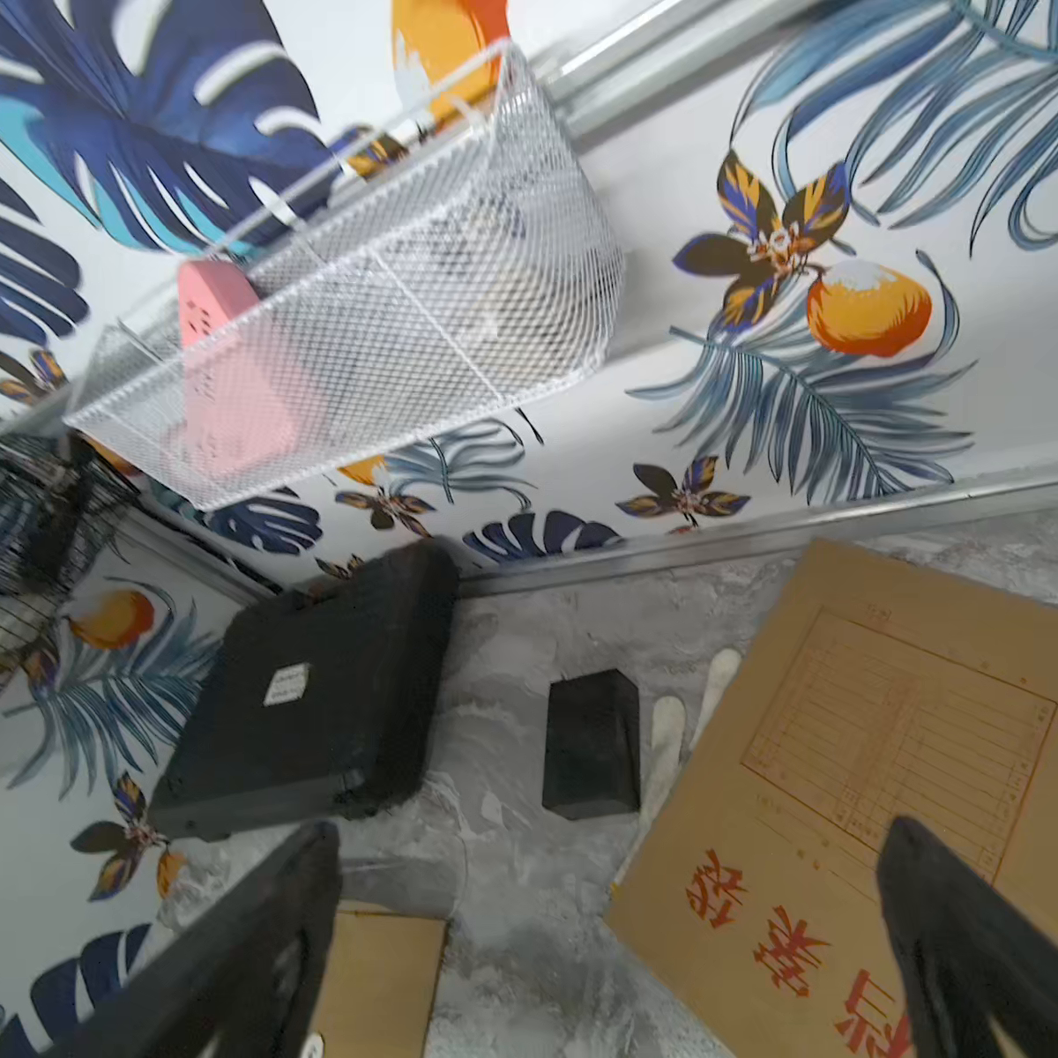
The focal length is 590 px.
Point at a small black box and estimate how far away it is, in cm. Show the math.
Location: (594, 703)
Edges: (546, 745), (639, 744)
Span in pixels = √((639 − 546)² + (745 − 744)²) = 93 px
Physical span ≈ 7.9 cm
Distance = focal length × physical span / span in pixels = 590 × 7.9 / 93 = 50.1 cm
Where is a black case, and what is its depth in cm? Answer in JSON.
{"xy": [312, 755], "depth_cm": 60.2}
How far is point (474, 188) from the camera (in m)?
0.249
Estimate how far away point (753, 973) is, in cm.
38.6
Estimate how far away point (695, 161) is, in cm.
35.6
